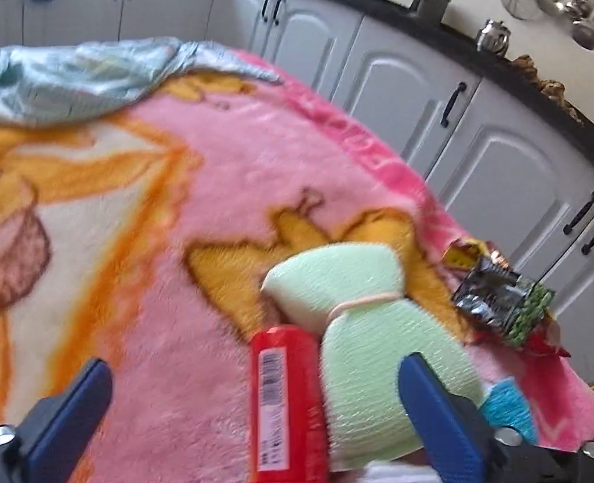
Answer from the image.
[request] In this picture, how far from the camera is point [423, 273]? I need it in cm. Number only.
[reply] 28.6
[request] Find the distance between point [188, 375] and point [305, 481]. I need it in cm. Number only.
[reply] 7.8
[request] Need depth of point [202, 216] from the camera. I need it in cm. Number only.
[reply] 24.5
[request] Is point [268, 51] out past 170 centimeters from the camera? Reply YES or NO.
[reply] NO.
